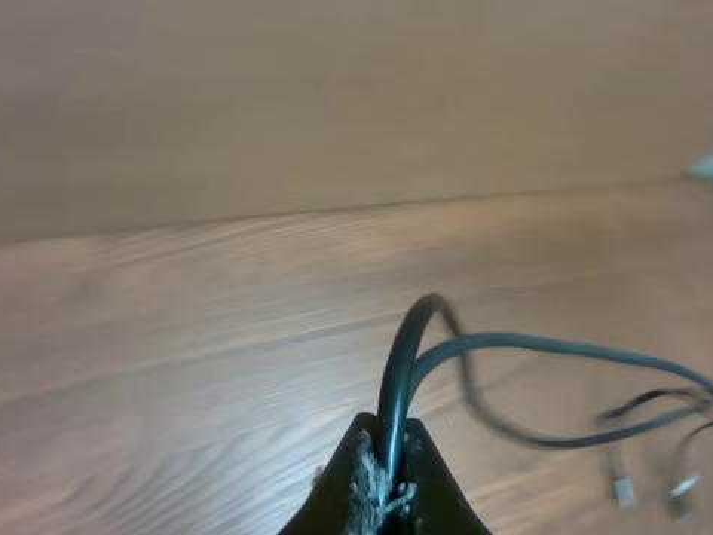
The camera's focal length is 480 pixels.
- Okay, pixel (482, 266) versus pixel (104, 415): which one's closer to the camera?
- Pixel (104, 415) is nearer.
- From where the camera stands, is pixel (39, 46) or pixel (336, 382) closer?
- Pixel (39, 46) is closer to the camera.
- depth check: pixel (581, 357) vs pixel (578, 485), which is farther
- Pixel (581, 357), it's more distant.
- Judge whether pixel (83, 510) lies more than 0.9 m away from the camera.
- No.
